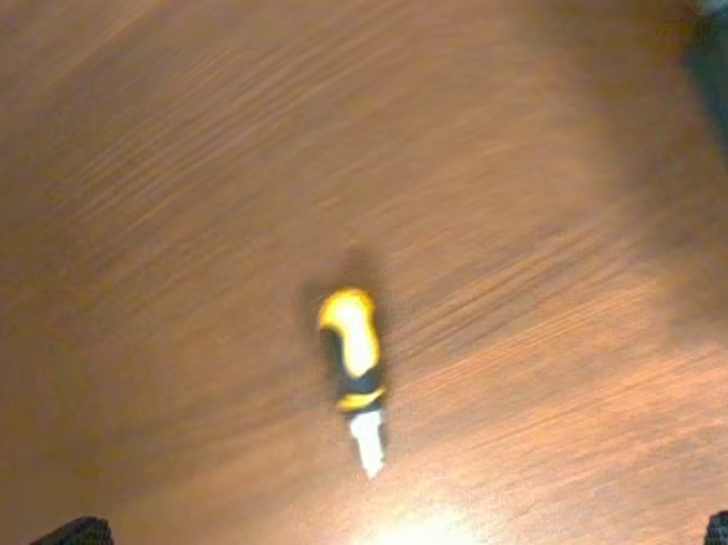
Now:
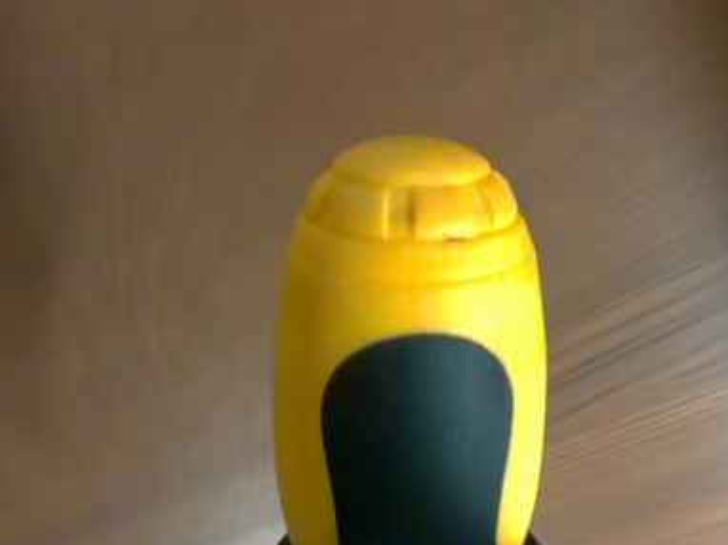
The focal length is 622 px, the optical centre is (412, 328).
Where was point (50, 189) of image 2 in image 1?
[261, 198]
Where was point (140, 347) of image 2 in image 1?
[300, 279]
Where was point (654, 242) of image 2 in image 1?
[570, 207]
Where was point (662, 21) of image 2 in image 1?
[559, 89]
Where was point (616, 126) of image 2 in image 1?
[541, 145]
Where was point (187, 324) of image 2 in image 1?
[324, 266]
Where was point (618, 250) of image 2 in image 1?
[550, 212]
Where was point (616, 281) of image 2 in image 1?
[551, 230]
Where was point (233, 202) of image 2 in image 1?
[347, 199]
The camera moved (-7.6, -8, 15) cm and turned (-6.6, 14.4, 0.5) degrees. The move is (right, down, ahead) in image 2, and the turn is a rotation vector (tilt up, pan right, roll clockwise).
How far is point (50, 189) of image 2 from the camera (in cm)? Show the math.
Same point in image 1: (261, 198)
Lens distortion: small
Corrected for the turn = (261, 198) rotated by (6.6, -14.4, -0.5) degrees = (70, 105)
Shift in y = 105 - 189 = -84 px
Pixels from centre = 105 - 328 = -223 px
Depth = (focal length * move down - pixels from centre * move ahead) / shift = (622 * (-8) - (-223) * 15) / (-84) = (-4976 - (-3345)) / (-84) = -1631 / (-84) = 19.4 cm
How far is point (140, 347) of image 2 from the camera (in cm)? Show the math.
Same point in image 1: (300, 279)
Lens distortion: small
Corrected for the turn = (300, 279) rotated by (6.6, -14.4, -0.5) degrees = (123, 200)
Shift in y = 200 - 347 = -147 px
Pixels from centre = 200 - 328 = -128 px
Depth = (focal length * move down - pixels from centre * move ahead) / shift = (622 * (-8) - (-128) * 15) / (-147) = (-4976 - (-1920)) / (-147) = -3056 / (-147) = 20.8 cm
